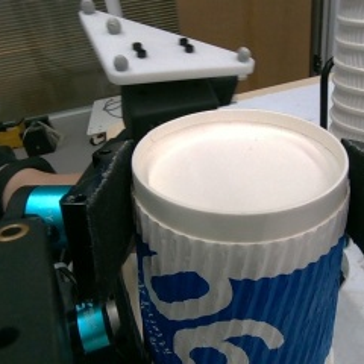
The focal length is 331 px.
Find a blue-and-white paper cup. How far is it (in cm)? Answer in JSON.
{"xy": [241, 251], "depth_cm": 7.4}
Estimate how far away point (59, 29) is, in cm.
233.4
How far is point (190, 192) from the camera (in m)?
0.085
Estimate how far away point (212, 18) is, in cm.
173.8
